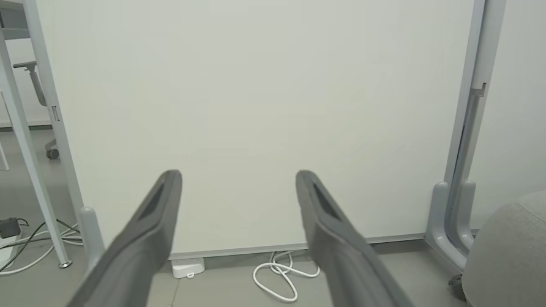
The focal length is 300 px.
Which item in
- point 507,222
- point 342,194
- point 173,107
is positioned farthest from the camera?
point 342,194

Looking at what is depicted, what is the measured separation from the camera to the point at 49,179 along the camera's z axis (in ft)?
5.091

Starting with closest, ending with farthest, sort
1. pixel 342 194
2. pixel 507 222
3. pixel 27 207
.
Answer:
1. pixel 507 222
2. pixel 342 194
3. pixel 27 207

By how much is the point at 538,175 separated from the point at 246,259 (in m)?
0.871

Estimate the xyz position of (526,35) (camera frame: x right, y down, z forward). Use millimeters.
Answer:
(600, -279, 733)

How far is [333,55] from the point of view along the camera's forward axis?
69.3 centimetres

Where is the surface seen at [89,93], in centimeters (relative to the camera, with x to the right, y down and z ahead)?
(-41.7, -13.7, 64.8)

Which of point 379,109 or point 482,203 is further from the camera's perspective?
point 482,203

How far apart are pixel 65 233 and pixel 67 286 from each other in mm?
330

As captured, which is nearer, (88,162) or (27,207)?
(88,162)

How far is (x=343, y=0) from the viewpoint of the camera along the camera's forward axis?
65.6 cm

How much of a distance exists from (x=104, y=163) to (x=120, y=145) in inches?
2.62

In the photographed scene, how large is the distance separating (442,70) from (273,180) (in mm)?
486

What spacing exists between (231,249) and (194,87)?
455 mm

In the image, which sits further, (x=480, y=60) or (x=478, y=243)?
(x=480, y=60)

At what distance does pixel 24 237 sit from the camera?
0.990 meters

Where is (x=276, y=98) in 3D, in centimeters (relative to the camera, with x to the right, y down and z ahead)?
(0.8, -13.0, 70.9)

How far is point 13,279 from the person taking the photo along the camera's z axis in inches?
32.03

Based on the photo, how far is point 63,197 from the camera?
1.354m

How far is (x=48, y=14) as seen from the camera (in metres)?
0.584

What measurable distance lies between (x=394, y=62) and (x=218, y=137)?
0.448 metres

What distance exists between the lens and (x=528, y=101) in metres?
0.795

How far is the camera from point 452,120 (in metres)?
0.790
